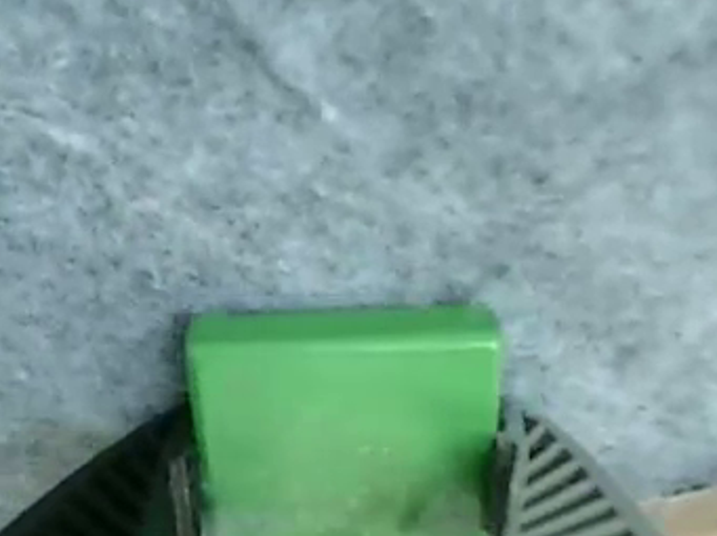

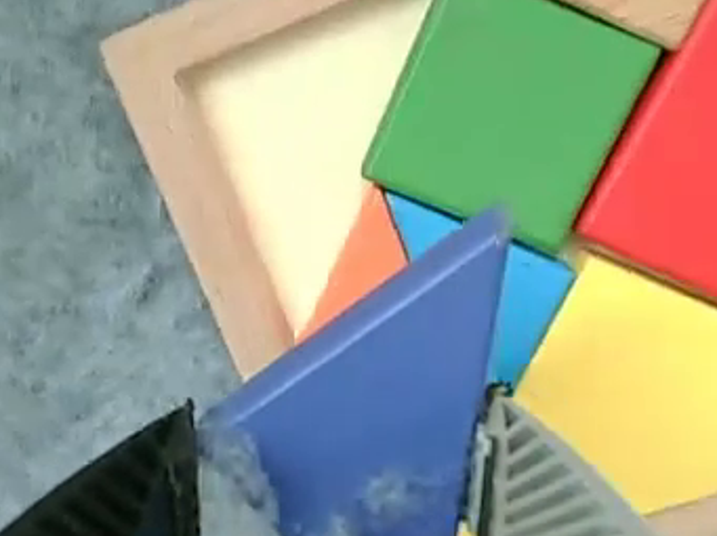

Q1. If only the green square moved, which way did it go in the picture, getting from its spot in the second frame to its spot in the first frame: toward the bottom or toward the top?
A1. toward the bottom

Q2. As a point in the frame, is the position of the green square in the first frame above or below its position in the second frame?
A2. below

